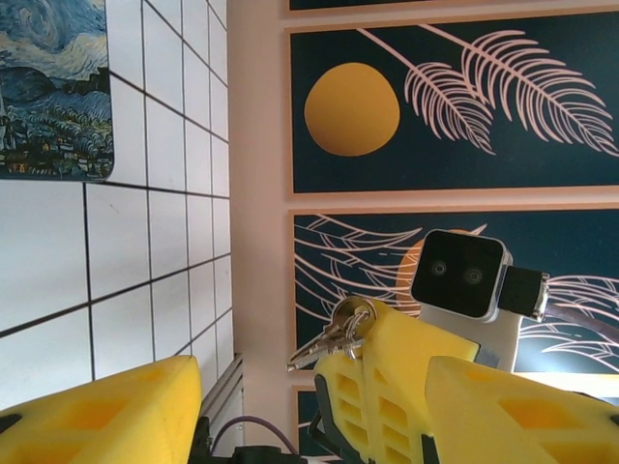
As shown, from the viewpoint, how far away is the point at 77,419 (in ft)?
0.227

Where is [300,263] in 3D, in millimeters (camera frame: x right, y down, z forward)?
(-14, 56, 742)

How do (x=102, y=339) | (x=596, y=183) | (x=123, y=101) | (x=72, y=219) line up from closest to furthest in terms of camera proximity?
(x=72, y=219), (x=102, y=339), (x=123, y=101), (x=596, y=183)

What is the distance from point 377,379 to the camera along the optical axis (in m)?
0.117

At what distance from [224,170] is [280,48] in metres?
0.266

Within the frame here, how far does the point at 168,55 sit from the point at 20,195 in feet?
0.930

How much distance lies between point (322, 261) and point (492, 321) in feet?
1.821

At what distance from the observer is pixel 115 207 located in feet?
1.138

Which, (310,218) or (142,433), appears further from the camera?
(310,218)

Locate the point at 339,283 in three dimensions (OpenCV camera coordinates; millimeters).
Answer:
(62, 96, 741)

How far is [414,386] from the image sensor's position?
113mm

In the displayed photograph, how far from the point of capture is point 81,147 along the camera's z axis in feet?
0.638

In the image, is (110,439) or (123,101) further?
(123,101)

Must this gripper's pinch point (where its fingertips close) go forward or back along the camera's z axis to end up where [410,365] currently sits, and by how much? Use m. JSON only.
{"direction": "forward", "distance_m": 0.021}

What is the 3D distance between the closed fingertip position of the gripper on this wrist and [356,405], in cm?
4.7

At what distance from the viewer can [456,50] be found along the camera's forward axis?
70.2 cm

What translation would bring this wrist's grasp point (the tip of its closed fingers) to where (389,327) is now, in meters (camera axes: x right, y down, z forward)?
(0.024, -0.006, 0.023)

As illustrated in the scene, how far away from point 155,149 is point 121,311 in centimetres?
17.9

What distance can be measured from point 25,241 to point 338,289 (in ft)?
1.837

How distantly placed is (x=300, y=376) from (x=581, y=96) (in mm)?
746

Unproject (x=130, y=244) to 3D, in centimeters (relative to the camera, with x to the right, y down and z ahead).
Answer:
(-17.3, 1.0, 37.2)

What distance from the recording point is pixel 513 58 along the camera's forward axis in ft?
2.278

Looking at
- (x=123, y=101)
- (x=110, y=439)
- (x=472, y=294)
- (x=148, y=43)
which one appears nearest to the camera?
(x=110, y=439)

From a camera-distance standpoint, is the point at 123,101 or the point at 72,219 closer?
the point at 72,219

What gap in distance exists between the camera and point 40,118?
0.168 m

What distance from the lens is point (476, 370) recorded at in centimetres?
8.1

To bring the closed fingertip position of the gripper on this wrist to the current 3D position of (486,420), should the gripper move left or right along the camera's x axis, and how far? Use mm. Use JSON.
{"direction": "right", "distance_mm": 29}
